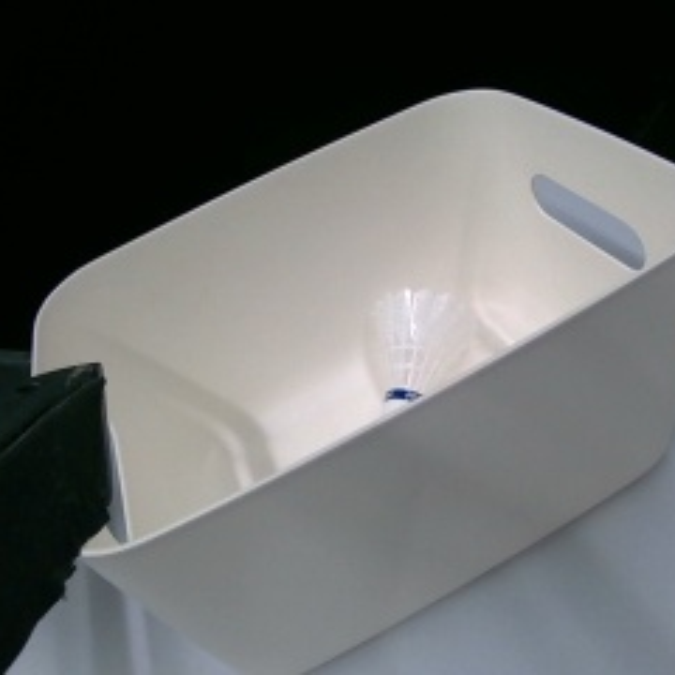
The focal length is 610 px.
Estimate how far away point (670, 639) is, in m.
0.248
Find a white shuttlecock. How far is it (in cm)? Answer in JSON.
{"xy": [423, 316], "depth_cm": 40.7}
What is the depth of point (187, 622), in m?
0.219
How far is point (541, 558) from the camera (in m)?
0.287
